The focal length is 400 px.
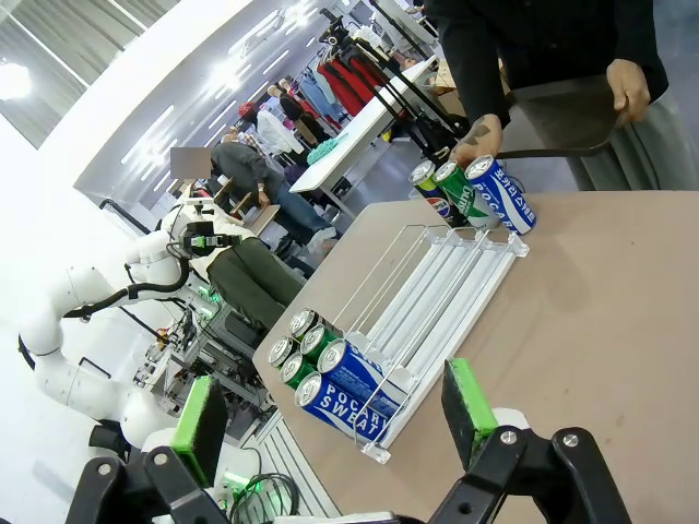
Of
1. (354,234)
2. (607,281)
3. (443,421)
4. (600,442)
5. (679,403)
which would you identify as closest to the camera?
(679,403)

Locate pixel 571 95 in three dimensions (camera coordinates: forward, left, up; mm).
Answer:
(708, -482, 383)

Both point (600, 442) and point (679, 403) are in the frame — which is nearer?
point (679, 403)

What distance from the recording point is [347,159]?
2027mm

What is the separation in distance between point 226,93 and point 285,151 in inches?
40.81

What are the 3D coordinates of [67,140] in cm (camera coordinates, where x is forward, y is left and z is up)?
(333.7, 304.6, 141.6)

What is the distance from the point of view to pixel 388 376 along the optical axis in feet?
1.693

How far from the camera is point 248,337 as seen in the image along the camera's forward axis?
276.0 centimetres

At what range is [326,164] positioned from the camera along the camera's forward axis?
2209 mm

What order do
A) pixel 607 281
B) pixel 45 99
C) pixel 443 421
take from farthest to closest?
pixel 45 99
pixel 443 421
pixel 607 281

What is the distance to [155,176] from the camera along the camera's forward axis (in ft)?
13.543

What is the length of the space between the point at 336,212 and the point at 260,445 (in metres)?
3.418

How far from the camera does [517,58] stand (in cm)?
78.7

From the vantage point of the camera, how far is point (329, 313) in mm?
917

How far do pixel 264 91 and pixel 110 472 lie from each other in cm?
494.0

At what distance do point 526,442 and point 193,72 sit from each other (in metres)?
4.917

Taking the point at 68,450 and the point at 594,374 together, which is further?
the point at 68,450

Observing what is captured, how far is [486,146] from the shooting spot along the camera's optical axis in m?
0.652

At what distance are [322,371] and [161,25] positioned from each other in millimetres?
4829

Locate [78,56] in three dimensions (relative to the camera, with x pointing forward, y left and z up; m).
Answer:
(3.246, 3.079, 2.442)

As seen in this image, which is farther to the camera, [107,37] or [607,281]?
[107,37]

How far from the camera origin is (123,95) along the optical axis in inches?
141.43

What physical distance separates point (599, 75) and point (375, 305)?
710 millimetres
